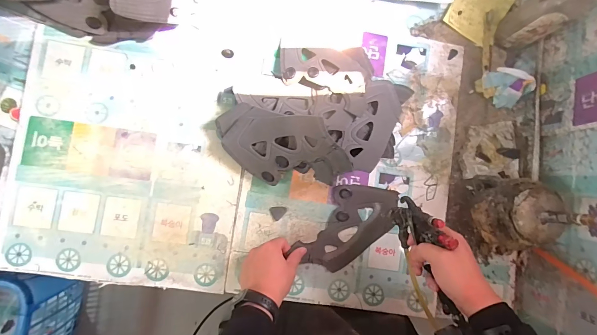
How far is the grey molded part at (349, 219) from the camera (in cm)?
56.4
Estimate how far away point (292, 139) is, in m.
0.497
